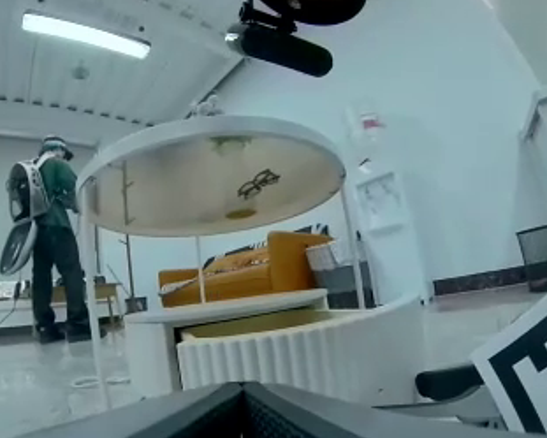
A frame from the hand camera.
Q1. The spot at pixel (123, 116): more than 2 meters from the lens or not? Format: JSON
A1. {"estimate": true}

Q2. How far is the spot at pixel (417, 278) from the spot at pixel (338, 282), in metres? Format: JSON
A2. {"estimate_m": 0.46}

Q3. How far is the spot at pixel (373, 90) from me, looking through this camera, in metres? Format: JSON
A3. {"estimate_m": 1.89}

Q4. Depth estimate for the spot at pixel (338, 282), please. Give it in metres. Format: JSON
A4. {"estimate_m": 1.39}

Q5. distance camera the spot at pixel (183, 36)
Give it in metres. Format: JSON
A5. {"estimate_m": 2.27}

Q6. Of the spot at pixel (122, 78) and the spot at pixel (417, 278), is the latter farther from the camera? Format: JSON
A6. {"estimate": false}

